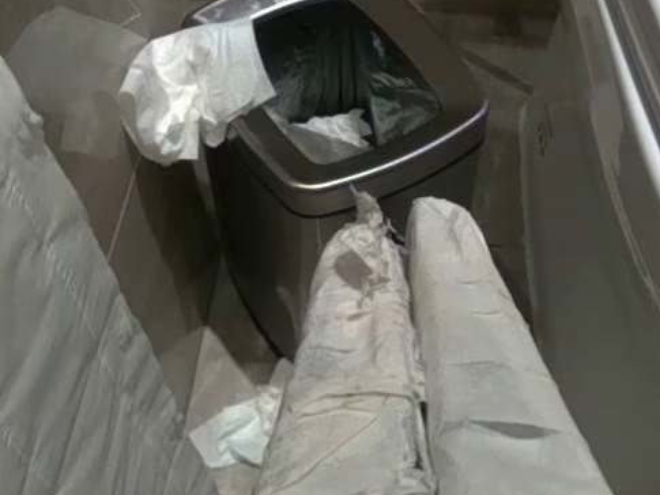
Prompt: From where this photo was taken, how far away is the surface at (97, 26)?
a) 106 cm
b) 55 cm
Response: b)

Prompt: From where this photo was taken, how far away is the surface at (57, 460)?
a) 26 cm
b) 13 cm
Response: a)

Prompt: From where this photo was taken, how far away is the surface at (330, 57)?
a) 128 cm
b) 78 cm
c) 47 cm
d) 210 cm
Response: b)

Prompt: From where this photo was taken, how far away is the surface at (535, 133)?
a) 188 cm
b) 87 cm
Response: b)

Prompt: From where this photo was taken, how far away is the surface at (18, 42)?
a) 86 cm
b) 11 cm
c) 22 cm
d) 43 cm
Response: d)

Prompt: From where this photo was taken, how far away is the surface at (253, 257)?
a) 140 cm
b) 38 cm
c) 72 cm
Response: c)

